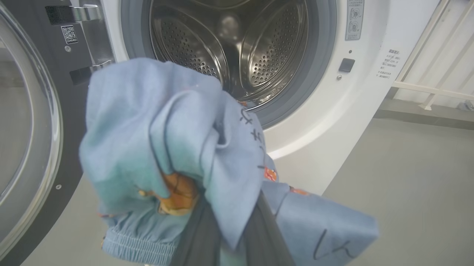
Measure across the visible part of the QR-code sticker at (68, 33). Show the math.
True size ≈ 2.0 cm
Edge pixels: (66, 25), (72, 43)
Size in the image = sqrt((72 - 66)^2 + (43 - 25)^2) = 19 px
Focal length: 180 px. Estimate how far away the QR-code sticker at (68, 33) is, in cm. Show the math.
Depth = focal length * true size / size in the image = 180 * 2.0 / 19 = 18.9 cm
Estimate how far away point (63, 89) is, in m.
0.208
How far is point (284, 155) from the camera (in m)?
0.389
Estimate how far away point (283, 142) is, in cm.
38.6
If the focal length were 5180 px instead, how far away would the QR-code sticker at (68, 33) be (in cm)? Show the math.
Depth = focal length * true size / size in the image = 5180 * 2.0 / 19 = 545.3 cm
